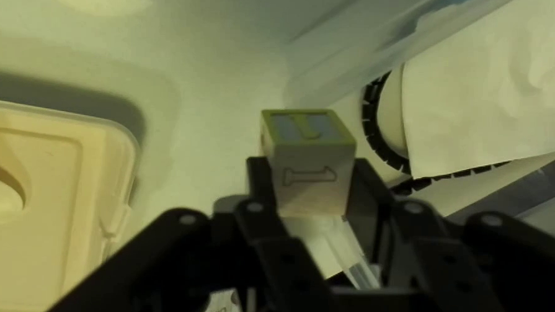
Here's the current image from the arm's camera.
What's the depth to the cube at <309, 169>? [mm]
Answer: I'd say 159 mm.
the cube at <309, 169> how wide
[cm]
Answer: Somewhere near 3.0 cm.
